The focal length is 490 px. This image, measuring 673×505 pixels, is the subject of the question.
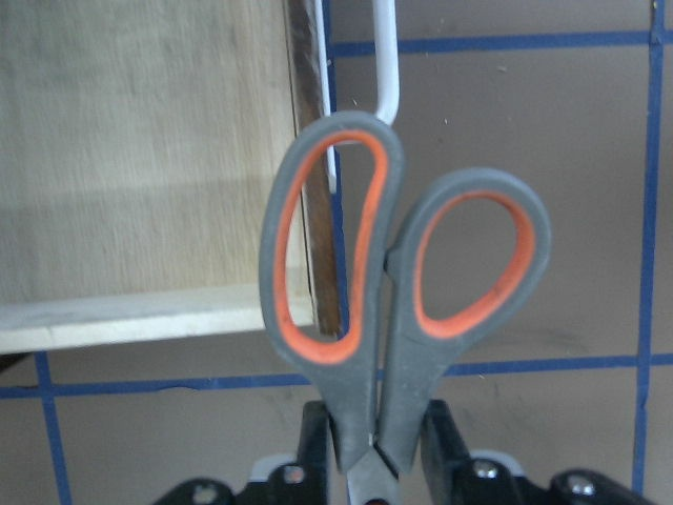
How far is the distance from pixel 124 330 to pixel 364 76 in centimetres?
24.5

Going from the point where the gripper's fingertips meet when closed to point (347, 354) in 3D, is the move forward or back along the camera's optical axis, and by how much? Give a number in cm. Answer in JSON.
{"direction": "back", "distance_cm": 1.9}

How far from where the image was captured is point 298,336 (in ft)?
0.47

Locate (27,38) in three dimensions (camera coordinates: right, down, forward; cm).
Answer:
(-14.3, -10.0, 22.4)

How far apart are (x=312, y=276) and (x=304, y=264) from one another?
26mm

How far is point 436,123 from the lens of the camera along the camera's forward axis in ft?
1.17

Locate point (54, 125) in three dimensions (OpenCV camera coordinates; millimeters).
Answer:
(-134, -61, 231)

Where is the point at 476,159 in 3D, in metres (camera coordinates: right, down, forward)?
(0.103, -0.070, 0.362)

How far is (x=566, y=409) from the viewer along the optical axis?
0.40 meters

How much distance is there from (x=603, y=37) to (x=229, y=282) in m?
0.32

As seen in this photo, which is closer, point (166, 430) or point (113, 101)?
point (113, 101)

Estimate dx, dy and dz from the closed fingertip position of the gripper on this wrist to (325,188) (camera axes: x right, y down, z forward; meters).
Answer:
(-0.017, -0.082, 0.023)

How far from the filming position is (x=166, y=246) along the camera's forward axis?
24.4cm

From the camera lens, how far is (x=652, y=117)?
358 mm

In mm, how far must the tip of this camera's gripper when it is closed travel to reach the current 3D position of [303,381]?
235

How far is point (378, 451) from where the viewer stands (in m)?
0.15

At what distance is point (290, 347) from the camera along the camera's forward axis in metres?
0.14

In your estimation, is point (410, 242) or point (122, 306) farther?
point (122, 306)

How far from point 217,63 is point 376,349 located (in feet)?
0.54

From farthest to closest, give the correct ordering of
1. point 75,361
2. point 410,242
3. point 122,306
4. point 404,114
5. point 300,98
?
1. point 75,361
2. point 404,114
3. point 122,306
4. point 300,98
5. point 410,242

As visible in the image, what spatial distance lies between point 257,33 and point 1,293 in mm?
179

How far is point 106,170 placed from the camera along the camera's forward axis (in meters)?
0.24

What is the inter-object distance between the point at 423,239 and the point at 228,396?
0.30m

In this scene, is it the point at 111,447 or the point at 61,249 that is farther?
the point at 111,447

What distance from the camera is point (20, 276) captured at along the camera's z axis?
24.0cm

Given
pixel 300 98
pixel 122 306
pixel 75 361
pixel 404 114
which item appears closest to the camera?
pixel 300 98

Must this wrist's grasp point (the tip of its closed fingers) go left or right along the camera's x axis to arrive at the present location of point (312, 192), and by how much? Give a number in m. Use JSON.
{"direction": "left", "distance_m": 0.021}
